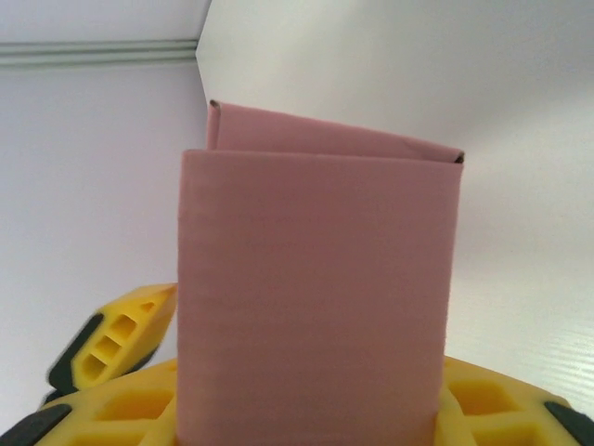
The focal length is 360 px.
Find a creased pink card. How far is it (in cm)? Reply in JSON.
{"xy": [318, 225], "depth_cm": 5.5}
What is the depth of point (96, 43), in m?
0.684
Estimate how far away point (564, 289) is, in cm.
18.0
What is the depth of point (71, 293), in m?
0.680
